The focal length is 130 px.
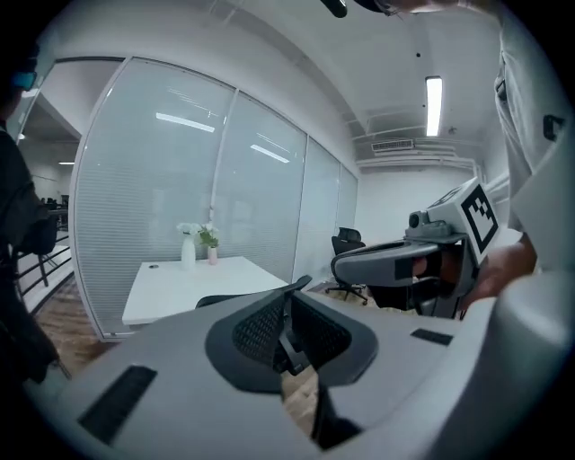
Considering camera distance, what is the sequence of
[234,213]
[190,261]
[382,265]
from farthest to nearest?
[234,213], [190,261], [382,265]

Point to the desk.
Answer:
(193, 279)

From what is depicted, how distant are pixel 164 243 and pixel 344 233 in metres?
1.831

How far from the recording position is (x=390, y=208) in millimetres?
2663

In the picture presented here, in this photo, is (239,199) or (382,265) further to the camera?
(239,199)

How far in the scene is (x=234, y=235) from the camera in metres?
1.145

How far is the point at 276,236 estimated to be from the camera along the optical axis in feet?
4.848

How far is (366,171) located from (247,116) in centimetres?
310.7

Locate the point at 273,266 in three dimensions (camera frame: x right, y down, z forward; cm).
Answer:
(-16.8, 43.3, 150.3)

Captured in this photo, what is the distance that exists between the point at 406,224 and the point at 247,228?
10.543 ft

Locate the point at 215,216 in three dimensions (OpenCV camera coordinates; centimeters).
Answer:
(-58.5, -9.9, 100.6)

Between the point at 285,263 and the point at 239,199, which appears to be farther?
the point at 285,263

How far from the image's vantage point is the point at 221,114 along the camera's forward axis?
0.876 m

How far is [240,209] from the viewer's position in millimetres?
1152

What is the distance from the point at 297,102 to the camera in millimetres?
1403

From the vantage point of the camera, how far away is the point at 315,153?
1781mm

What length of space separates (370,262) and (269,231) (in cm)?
133.5

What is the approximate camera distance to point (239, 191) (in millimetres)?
1123
